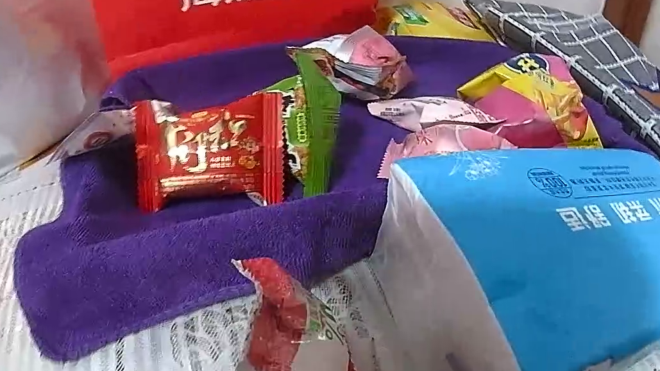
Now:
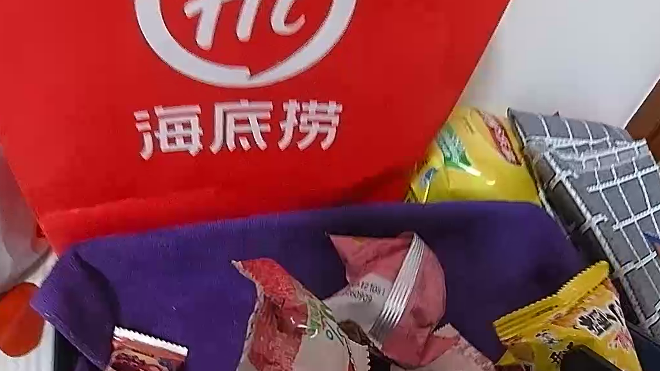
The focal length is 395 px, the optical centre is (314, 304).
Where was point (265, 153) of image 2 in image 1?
[261, 1]
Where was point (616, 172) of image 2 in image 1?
[577, 35]
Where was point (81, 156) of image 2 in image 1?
[144, 11]
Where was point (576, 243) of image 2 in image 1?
hidden
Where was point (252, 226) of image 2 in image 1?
[258, 49]
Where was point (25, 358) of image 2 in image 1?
hidden
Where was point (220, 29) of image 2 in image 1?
out of view
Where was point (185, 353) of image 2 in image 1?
hidden
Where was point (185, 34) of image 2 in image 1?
out of view
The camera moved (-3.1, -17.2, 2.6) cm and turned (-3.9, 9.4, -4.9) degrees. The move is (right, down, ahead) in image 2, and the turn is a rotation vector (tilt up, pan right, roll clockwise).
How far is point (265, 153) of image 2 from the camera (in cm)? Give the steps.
Same point in image 1: (261, 1)
Lens distortion: too large to triangulate
Estimated depth ≈ 17.9 cm
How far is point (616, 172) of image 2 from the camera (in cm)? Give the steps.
Same point in image 1: (577, 35)
Lens distortion: too large to triangulate
Estimated depth ≈ 30.3 cm
